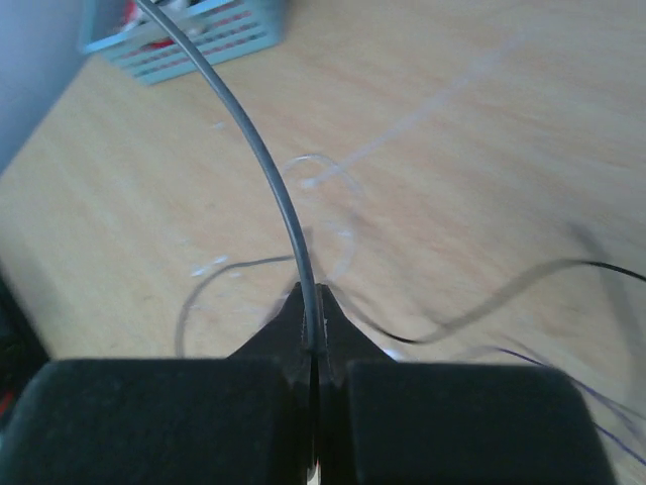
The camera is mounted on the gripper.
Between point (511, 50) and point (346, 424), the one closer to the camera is point (346, 424).
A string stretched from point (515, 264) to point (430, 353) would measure 8.9 cm.
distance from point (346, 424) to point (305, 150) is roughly 36.5 cm
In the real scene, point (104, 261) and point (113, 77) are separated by 25.6 cm, point to point.
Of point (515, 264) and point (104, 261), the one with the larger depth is point (104, 261).
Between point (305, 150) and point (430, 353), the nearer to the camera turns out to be point (430, 353).
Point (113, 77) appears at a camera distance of 52.1 cm.
